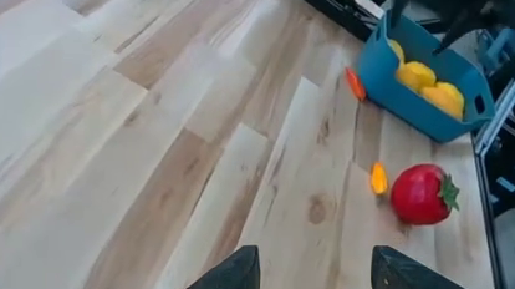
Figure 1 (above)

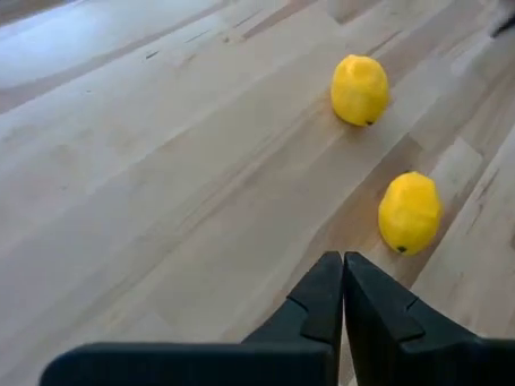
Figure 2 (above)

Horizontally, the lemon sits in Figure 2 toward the right.
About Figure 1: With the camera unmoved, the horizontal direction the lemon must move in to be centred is left.
